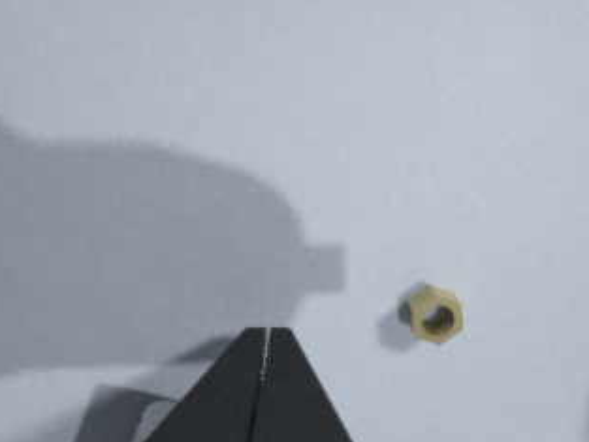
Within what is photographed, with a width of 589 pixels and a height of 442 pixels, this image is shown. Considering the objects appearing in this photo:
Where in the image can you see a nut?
(443, 324)

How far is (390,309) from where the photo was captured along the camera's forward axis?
6.21 inches

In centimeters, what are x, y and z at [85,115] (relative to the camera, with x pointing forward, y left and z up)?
(13.7, 4.7, 2.4)

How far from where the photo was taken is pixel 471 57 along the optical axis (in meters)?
0.137

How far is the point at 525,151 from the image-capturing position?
0.476 feet

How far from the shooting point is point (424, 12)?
133mm

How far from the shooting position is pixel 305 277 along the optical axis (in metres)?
0.153

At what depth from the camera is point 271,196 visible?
0.478ft

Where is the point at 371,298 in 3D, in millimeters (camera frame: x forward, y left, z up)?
(156, -20, -20)

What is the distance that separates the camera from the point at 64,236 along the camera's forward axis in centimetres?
14.7

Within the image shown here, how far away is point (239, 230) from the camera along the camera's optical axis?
5.84 inches
